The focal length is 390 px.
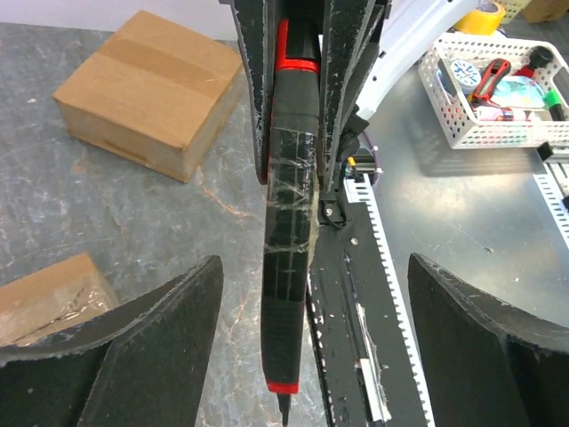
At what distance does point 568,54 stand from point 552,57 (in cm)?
225.7

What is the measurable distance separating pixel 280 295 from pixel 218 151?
1.485 ft

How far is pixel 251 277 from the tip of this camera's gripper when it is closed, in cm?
35.1

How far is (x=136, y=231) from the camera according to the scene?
491 millimetres

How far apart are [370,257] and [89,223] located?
362 millimetres

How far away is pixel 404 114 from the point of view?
0.677 meters

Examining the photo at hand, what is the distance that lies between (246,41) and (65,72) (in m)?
0.562

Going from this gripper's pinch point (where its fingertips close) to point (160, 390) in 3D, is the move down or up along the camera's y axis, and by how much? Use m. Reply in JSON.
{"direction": "down", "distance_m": 0.022}

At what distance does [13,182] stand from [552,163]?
86.7 centimetres

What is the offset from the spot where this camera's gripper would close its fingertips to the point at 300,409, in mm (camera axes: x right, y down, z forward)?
(7, 202, 281)

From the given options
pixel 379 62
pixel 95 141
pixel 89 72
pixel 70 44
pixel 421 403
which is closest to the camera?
pixel 379 62

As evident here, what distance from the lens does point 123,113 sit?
47.4 centimetres

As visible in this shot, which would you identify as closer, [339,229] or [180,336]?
[180,336]

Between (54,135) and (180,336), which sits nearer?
(180,336)

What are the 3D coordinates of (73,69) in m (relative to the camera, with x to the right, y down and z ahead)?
(-0.306, -0.209, 0.587)

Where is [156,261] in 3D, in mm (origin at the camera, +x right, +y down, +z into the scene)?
(-153, 57, 479)

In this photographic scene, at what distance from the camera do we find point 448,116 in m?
0.649

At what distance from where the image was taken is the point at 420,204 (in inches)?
23.29

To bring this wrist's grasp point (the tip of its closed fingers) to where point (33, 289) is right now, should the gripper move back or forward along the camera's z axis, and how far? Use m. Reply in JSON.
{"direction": "forward", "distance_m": 0.180}

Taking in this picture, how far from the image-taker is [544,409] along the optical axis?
57 millimetres

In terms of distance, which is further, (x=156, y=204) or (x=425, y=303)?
(x=156, y=204)

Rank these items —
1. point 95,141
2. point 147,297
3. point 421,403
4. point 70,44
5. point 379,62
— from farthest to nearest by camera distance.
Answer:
point 70,44 > point 95,141 > point 421,403 > point 379,62 > point 147,297

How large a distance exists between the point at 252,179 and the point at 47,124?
277 millimetres

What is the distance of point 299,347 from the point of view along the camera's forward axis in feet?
0.479

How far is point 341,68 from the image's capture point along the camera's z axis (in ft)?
0.427

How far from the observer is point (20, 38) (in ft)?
1.949

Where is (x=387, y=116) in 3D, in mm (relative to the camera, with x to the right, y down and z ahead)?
(183, -172, 667)
